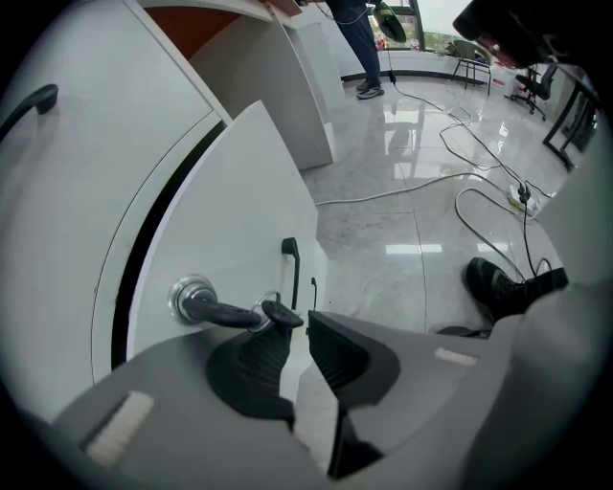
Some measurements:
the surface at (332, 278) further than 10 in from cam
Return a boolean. true
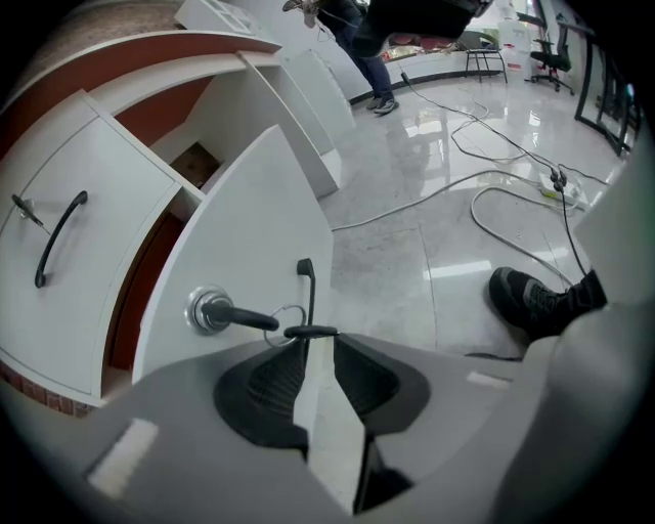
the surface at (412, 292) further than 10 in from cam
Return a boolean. true
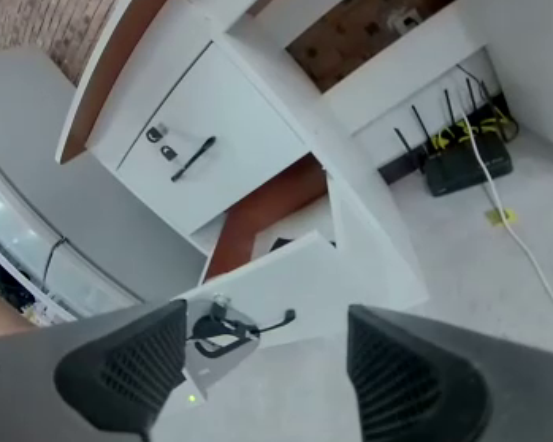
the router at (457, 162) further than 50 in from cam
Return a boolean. false
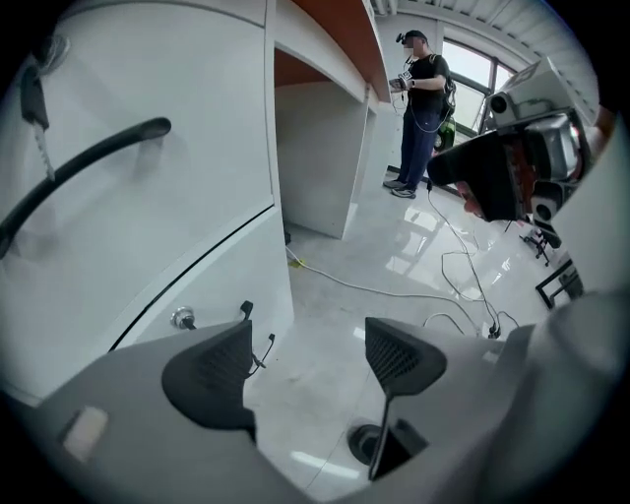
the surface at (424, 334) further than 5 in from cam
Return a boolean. false
